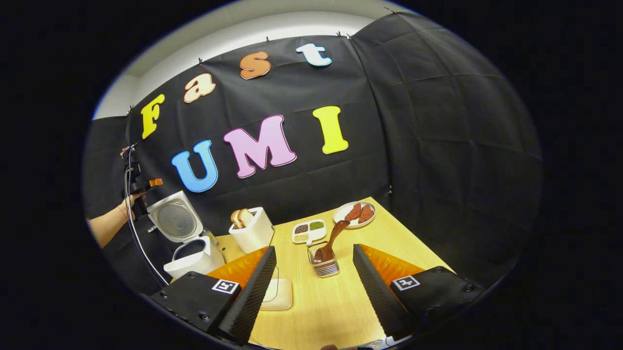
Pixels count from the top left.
What's the spatial distance between the spot at pixel (340, 221) and the spot at pixel (304, 226) in cm?
~38.7 cm
Who's closer to the camera, the spot at pixel (406, 107) or the spot at pixel (412, 255)?
I'd say the spot at pixel (412, 255).
Which is more close to camera, the spot at pixel (400, 73) or the spot at pixel (340, 221)?
Going with the spot at pixel (340, 221).
How far would I have to move to get from the spot at pixel (400, 73) to the spot at pixel (412, 255) in a straight line in cm?
Roughly 106.0 cm.
